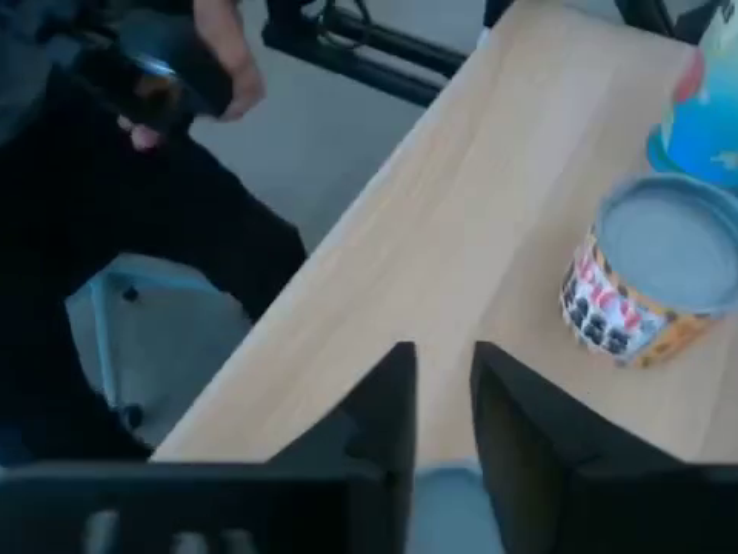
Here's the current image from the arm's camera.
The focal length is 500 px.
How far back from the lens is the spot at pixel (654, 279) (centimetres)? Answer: approximately 17.1 cm
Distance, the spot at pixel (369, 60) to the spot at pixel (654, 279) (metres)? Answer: approximately 0.436 m
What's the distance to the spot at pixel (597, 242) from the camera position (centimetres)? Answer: approximately 18.1 cm
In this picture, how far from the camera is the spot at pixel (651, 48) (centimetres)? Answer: approximately 30.7 cm
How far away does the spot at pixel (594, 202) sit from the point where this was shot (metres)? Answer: approximately 0.251 m
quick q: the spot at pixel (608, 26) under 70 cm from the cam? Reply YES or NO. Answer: YES
